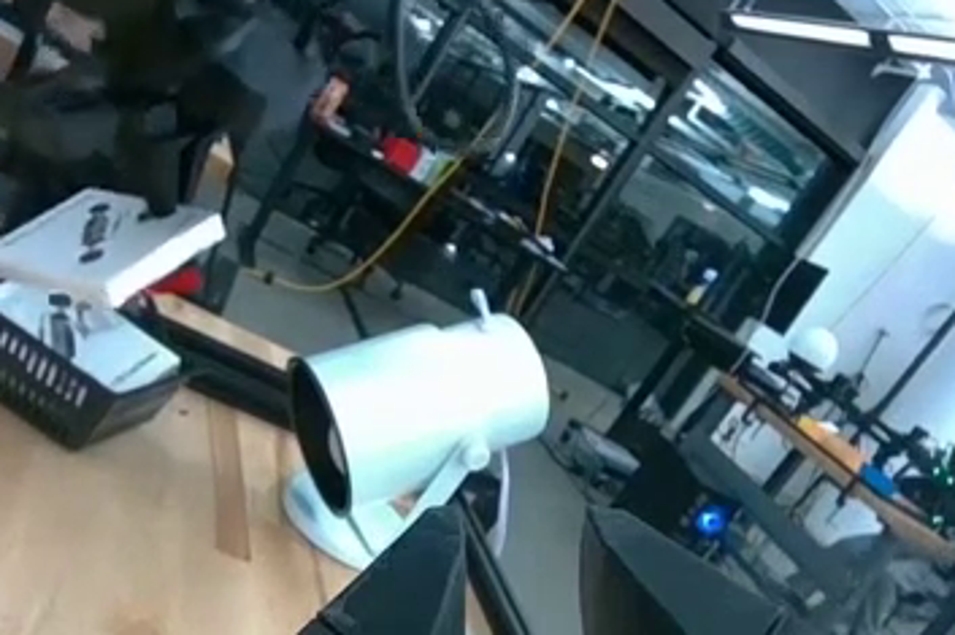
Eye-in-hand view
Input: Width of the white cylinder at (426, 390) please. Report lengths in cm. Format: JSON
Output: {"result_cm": 9}
